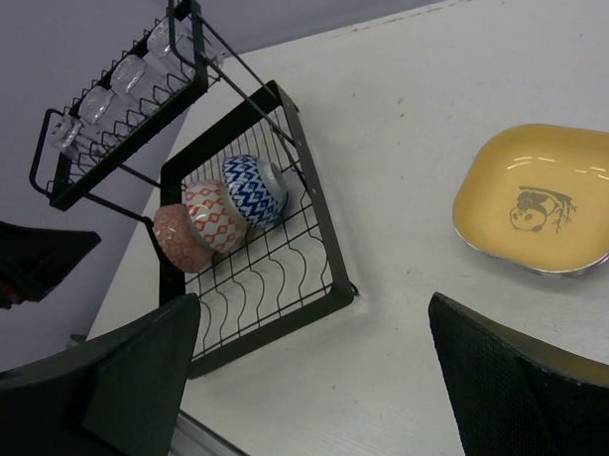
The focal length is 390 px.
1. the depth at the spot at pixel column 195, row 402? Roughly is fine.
0.54 meters or so.
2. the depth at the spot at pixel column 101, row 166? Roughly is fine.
0.48 meters or so.
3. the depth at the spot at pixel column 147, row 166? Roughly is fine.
0.90 meters or so.
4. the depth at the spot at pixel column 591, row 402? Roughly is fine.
0.06 meters or so.
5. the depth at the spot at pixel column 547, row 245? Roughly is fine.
0.36 meters or so.
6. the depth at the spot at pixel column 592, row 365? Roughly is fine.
0.08 meters or so.
